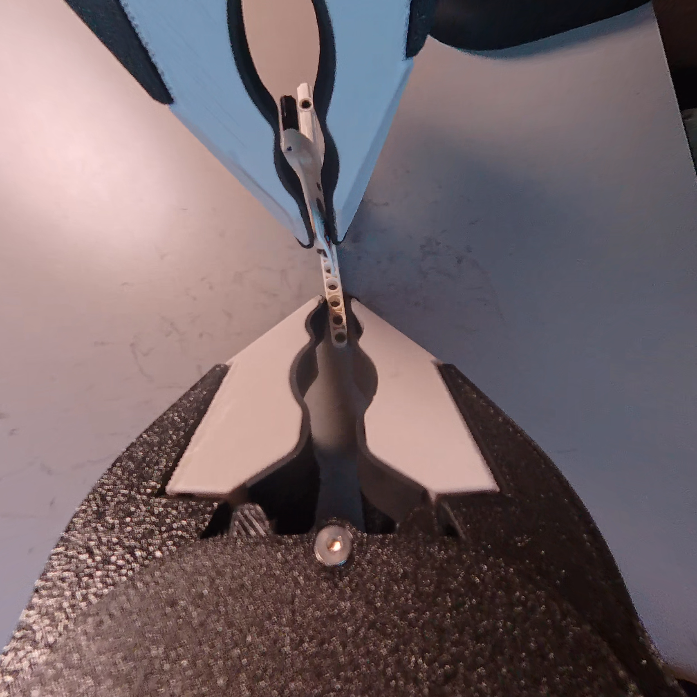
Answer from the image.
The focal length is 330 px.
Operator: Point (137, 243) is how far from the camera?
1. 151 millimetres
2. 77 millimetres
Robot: 1.
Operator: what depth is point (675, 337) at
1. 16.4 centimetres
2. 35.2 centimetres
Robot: 1.
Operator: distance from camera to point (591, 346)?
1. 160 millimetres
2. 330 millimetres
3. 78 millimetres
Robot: 1.
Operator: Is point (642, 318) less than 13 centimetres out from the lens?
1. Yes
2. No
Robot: 2.
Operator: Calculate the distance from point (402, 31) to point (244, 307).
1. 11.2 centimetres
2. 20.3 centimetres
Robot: 1.
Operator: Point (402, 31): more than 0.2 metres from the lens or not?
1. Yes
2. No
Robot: 2.
